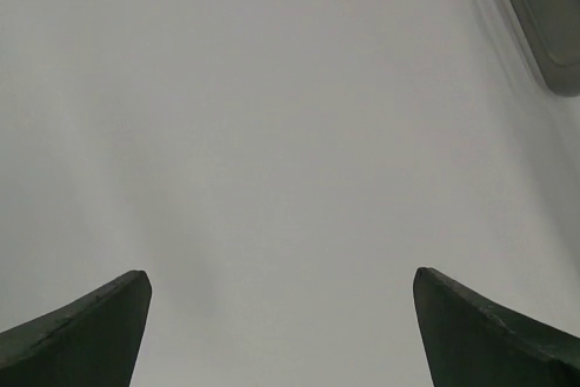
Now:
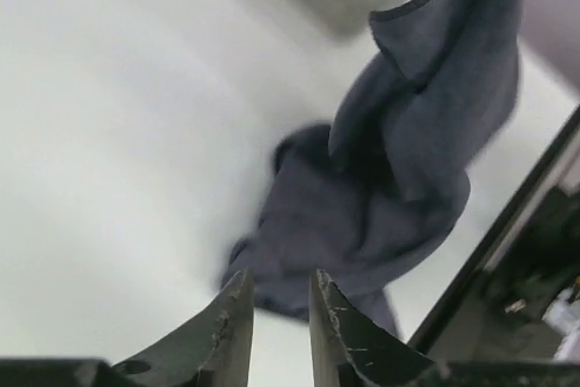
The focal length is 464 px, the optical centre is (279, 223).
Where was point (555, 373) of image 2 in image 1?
on the gripper
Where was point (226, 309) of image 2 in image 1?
on the gripper
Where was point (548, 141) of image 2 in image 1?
out of view
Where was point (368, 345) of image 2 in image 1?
on the gripper
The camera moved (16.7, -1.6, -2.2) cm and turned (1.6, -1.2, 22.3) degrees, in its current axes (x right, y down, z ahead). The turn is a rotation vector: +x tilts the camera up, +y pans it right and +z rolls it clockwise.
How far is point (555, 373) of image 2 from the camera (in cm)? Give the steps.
Same point in image 1: it moves with the camera, so can't triangulate
Depth ~ 3.5 cm
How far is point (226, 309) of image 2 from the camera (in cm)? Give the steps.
Same point in image 1: it moves with the camera, so can't triangulate
Depth ~ 10.8 cm
